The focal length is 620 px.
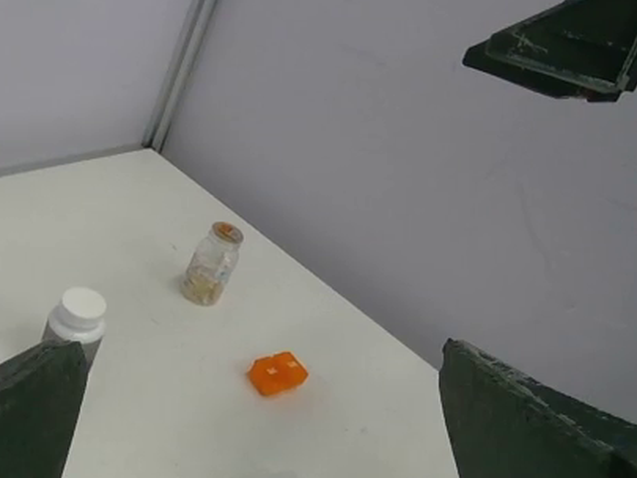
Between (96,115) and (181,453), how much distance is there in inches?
21.08

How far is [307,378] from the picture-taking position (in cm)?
67.7

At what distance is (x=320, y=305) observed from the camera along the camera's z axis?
2.750 ft

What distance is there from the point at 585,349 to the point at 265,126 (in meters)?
0.53

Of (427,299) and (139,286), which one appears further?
(427,299)

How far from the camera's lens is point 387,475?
64.2 centimetres

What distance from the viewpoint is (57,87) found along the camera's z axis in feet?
2.55

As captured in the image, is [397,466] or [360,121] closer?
[397,466]

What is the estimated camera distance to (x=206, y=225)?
87.1cm

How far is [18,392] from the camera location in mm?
107

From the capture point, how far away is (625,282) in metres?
0.77

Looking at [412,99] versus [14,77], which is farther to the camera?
[412,99]

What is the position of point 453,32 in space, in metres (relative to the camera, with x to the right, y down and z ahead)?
(0.163, -0.252, 0.788)

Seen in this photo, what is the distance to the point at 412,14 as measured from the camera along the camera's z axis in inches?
31.64

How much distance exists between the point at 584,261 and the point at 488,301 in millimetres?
128

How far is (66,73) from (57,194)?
15.6 centimetres

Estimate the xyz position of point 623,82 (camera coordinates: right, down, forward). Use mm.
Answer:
(183, -94, 396)

